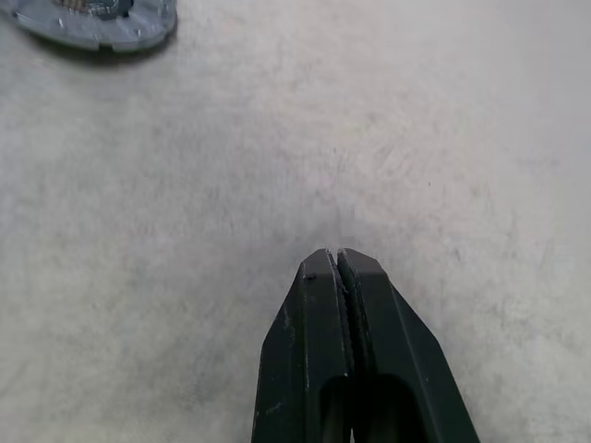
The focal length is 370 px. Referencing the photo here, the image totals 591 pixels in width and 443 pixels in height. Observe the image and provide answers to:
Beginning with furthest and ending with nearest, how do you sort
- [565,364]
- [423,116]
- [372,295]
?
[423,116], [565,364], [372,295]

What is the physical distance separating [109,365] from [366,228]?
0.282 ft

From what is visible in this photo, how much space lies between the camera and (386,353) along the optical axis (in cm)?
6.1

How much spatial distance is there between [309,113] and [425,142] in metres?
0.056

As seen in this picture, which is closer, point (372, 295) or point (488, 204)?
point (372, 295)

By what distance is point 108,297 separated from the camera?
0.304 feet

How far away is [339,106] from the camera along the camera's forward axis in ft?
0.514

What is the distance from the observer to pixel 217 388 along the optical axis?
0.089 meters

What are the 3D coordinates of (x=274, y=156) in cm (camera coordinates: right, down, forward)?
(-0.6, -2.3, 13.1)

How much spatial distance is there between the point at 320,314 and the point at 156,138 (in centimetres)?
8.6

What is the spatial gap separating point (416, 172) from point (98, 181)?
11.8 cm

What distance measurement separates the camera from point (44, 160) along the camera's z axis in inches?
4.16

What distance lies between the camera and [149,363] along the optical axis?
8.8 centimetres

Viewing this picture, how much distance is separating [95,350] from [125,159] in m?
0.057

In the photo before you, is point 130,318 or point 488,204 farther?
point 488,204

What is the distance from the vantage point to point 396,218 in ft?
0.436

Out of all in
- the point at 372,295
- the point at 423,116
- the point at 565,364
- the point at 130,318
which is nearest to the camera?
the point at 372,295

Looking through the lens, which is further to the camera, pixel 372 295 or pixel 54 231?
pixel 54 231

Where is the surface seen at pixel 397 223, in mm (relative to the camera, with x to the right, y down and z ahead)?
(38, 1, 132)

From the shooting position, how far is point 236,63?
148 millimetres

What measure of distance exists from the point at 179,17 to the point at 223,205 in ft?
0.294

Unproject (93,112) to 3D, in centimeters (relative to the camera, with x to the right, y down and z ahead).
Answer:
(-6.4, -3.5, 11.7)

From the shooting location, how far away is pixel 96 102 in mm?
118
